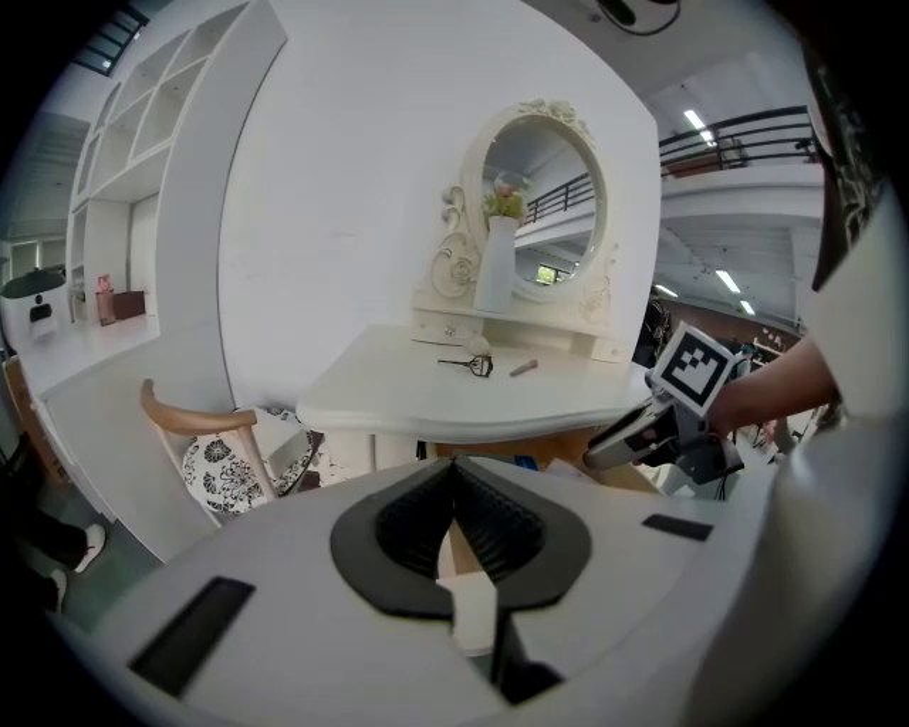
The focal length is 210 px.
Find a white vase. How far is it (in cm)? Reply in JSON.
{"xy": [497, 269], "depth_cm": 50.0}
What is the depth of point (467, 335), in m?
0.515
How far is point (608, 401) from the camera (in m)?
0.338
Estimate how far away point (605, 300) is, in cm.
67.3
